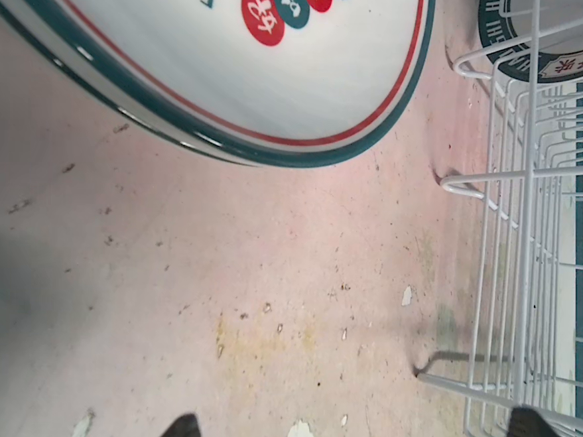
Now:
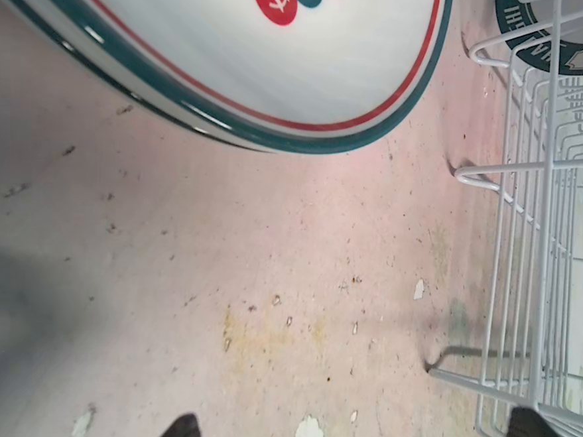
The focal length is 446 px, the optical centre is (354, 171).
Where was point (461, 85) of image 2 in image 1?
[445, 96]
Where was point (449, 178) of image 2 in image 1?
[435, 187]
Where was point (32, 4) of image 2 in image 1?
[39, 36]
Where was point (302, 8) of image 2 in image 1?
[289, 29]
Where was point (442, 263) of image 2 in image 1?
[429, 270]
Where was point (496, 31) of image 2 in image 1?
[478, 45]
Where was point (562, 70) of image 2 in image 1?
[539, 80]
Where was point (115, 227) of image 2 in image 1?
[112, 240]
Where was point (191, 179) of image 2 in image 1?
[184, 192]
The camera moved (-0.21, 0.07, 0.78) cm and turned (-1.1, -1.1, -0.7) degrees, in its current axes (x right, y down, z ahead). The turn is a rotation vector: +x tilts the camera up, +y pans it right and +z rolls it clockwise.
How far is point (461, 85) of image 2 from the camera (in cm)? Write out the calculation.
In image 1: (445, 96)
Lens distortion: small
Without the rotation = (445, 96) rotated by (1.1, 1.1, 0.7) degrees = (455, 88)
Shift in x = 455 − 461 = -6 px, too small to triangulate
Depth by eye ≈ 29.9 cm
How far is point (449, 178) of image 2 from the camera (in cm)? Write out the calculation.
In image 1: (435, 187)
Lens distortion: small
Without the rotation = (435, 187) rotated by (1.1, 1.1, 0.7) degrees = (444, 180)
Shift in x = 444 − 449 = -5 px, too small to triangulate
Depth by eye ≈ 28.3 cm
